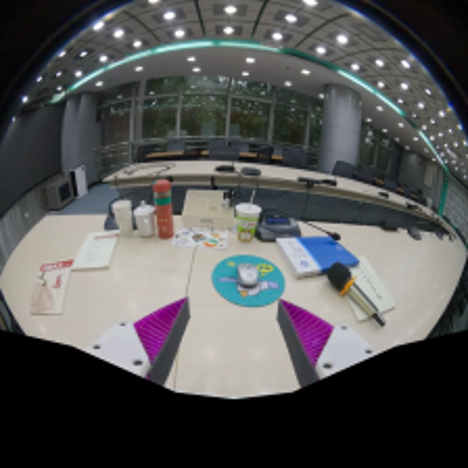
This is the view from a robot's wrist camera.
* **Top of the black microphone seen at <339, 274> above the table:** 73mm
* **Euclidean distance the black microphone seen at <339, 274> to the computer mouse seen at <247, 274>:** 282mm
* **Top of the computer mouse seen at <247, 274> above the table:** 33mm
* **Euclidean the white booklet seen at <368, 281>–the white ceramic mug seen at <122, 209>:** 974mm
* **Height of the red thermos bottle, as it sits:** 218mm
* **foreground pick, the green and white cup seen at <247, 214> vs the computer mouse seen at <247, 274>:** the computer mouse
